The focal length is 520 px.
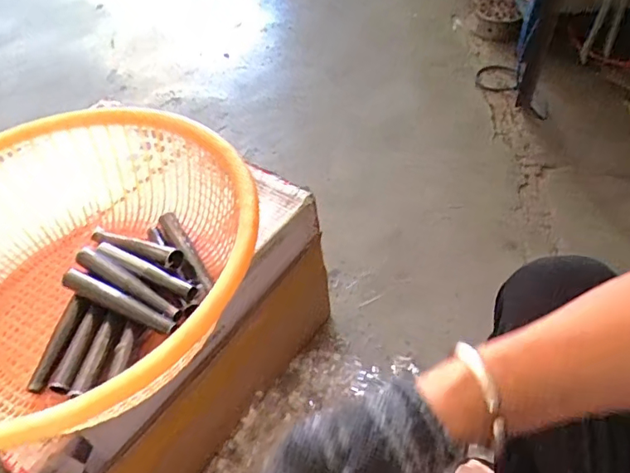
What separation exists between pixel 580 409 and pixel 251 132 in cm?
104.0

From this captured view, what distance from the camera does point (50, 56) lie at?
4.541ft

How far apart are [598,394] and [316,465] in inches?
6.39

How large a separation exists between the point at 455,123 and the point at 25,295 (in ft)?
3.191

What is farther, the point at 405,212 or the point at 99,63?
the point at 99,63

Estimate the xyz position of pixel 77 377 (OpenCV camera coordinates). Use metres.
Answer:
(-0.234, 0.139, 0.513)

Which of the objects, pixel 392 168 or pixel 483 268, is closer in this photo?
pixel 483 268

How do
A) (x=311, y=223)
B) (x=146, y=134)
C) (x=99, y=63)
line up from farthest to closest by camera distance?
(x=99, y=63) → (x=311, y=223) → (x=146, y=134)

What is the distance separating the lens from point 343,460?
0.262m

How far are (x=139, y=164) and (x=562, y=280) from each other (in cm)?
50.5

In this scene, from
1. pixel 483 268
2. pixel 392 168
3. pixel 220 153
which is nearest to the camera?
pixel 220 153

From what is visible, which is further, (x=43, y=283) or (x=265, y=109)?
(x=265, y=109)

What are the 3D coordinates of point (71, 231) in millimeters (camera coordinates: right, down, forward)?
(-318, -6, 682)

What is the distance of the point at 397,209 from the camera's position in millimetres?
1031

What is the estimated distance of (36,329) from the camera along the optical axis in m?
0.583

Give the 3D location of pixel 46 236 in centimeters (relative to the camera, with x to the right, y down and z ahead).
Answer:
(-34.5, -0.1, 67.1)

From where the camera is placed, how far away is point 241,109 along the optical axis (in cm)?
128.9

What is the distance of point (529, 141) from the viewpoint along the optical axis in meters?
1.173

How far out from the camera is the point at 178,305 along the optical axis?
55.5 centimetres

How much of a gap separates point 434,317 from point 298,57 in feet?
2.813

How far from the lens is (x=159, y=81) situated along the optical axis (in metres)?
1.376

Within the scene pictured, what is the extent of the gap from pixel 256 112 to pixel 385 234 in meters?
0.504

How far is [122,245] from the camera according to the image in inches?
23.99
